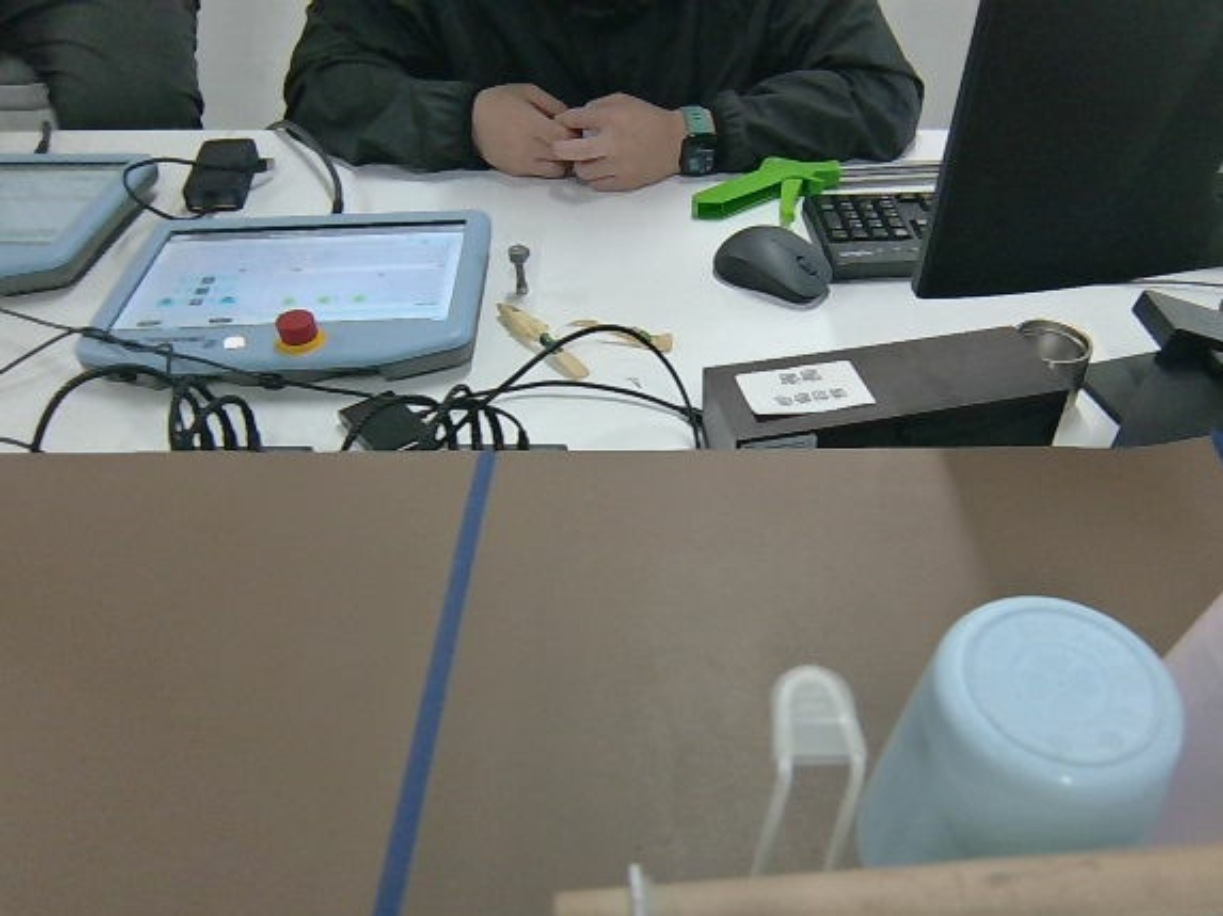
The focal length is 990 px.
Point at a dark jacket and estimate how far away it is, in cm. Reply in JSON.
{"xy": [807, 80], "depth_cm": 100.6}
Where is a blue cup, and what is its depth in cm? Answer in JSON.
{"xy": [1036, 737], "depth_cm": 21.5}
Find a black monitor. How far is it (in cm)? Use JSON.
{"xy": [1102, 159], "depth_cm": 54.6}
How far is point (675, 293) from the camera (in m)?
0.85
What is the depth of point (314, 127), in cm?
104.7
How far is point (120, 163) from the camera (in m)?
0.97
